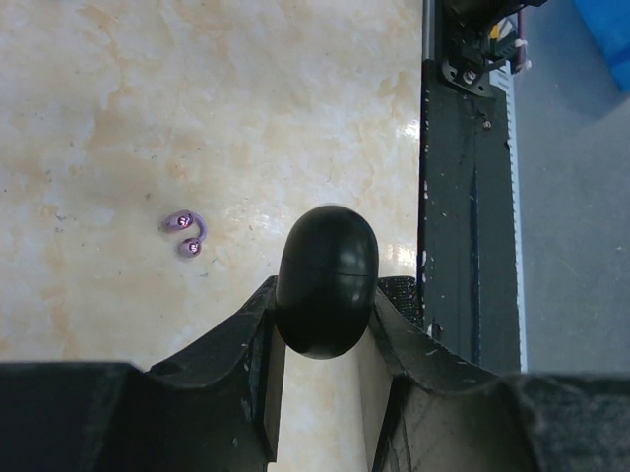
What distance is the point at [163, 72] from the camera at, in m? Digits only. 0.294
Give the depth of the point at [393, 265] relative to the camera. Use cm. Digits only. 35.3
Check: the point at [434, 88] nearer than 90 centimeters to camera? yes
